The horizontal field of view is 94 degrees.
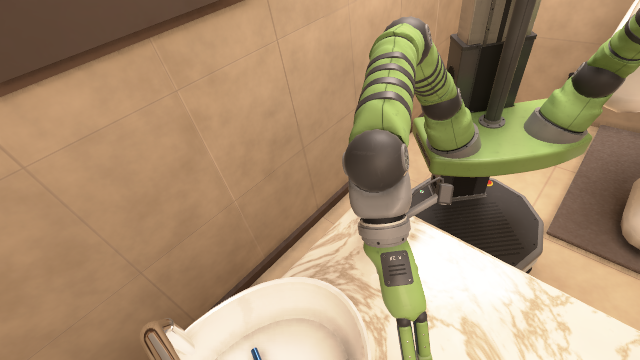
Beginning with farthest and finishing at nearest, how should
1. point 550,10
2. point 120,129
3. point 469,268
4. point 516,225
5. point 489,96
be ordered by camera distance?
point 550,10 > point 516,225 > point 489,96 > point 120,129 > point 469,268

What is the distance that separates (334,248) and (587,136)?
0.931 meters

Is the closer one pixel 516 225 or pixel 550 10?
pixel 516 225

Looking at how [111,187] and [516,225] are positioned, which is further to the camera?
[516,225]

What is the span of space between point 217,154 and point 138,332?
2.716ft

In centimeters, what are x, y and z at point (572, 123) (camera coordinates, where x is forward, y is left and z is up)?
(95.9, -80.0, 17.9)

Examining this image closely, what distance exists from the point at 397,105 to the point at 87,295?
1.231m

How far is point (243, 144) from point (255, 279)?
806mm

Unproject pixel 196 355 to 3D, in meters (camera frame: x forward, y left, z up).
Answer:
(0.592, 0.241, -0.343)

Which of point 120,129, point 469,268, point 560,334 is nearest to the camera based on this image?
point 560,334

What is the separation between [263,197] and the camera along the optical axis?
1507mm

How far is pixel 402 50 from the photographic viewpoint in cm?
47.6

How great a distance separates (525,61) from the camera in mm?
1060

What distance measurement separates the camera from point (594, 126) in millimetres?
2153

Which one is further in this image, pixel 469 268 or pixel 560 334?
pixel 469 268

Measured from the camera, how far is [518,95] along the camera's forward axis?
237.6 centimetres

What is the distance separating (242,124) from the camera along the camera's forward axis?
1242 mm

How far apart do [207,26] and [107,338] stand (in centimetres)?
122.4

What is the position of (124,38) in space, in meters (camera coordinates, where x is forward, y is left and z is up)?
(0.834, 0.539, 0.390)

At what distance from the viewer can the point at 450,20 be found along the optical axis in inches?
87.02

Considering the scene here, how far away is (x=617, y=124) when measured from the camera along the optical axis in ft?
6.746

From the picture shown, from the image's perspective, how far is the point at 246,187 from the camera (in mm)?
1397

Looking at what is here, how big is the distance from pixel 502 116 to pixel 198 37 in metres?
1.119
